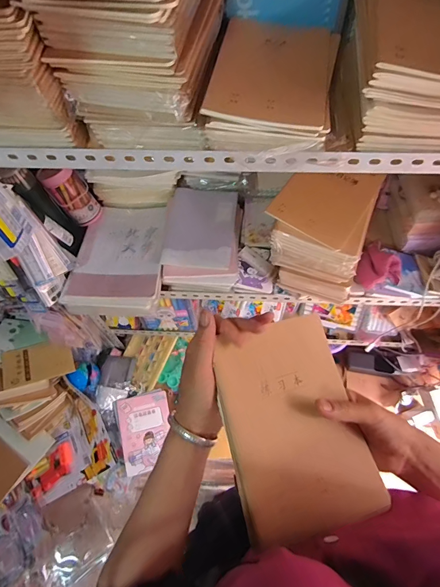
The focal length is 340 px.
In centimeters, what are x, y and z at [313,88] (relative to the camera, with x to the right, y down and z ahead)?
(11.5, -25.1, 42.1)

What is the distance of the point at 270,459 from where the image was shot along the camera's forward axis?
1.105ft

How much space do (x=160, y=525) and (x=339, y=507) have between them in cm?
17.6

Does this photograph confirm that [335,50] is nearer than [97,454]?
Yes

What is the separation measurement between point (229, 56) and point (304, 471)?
1.646 ft

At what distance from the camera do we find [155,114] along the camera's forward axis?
41.0 centimetres

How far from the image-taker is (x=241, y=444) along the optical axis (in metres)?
0.333

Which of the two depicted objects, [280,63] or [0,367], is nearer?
[280,63]

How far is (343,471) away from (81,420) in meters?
0.869

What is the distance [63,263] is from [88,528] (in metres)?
1.093

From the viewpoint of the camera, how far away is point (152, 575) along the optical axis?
0.312 meters

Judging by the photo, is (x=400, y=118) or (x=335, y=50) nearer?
(x=400, y=118)

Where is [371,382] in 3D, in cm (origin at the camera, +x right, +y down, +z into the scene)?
(45.0, 26.3, 102.0)

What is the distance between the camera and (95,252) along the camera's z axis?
735 mm

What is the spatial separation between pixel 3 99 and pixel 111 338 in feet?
2.674

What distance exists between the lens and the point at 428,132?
1.295 ft

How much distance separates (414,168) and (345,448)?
0.338 meters

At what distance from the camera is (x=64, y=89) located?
0.408 meters

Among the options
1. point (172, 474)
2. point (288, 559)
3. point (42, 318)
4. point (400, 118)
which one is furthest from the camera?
point (42, 318)

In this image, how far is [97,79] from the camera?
1.280ft

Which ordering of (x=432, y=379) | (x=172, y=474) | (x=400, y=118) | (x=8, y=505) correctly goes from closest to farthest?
1. (x=172, y=474)
2. (x=400, y=118)
3. (x=8, y=505)
4. (x=432, y=379)

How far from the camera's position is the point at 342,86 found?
1.596 feet

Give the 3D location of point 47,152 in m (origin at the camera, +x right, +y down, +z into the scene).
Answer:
(-0.218, -0.178, 0.434)
